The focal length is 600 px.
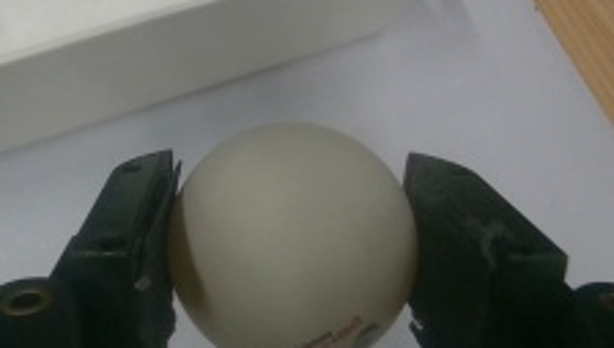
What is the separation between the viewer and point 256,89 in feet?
1.028

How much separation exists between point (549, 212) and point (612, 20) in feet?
0.545

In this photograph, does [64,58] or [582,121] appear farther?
[582,121]

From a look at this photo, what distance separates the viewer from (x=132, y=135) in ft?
0.939

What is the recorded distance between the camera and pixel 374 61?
1.116ft

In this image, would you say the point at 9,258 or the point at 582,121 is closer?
the point at 9,258

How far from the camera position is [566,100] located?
1.218 ft

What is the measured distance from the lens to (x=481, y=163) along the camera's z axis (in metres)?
0.341

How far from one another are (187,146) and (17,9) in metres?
0.113

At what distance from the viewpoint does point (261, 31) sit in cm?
26.0

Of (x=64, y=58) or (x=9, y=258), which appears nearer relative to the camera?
(x=64, y=58)

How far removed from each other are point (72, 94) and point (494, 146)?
0.229 m

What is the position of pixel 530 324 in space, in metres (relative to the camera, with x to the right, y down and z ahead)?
(0.026, 0.018, 0.075)

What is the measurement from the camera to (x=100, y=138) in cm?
28.0

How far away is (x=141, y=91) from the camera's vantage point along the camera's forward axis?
261 millimetres

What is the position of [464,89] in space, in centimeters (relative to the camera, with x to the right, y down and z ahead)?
(8.8, -4.8, 35.3)

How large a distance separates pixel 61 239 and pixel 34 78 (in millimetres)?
88
